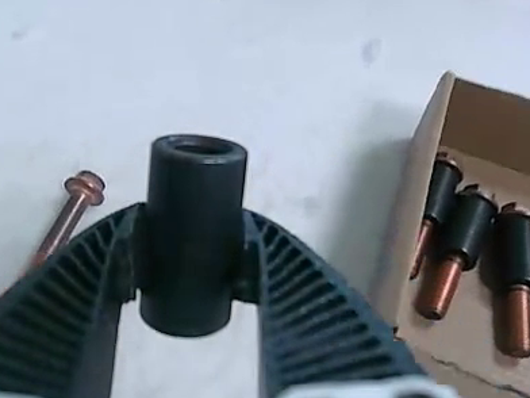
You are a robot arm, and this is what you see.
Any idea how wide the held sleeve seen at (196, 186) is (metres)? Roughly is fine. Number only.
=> 0.02
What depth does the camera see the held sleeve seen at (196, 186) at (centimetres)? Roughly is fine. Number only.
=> 12
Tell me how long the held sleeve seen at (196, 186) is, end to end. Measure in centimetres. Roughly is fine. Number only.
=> 4
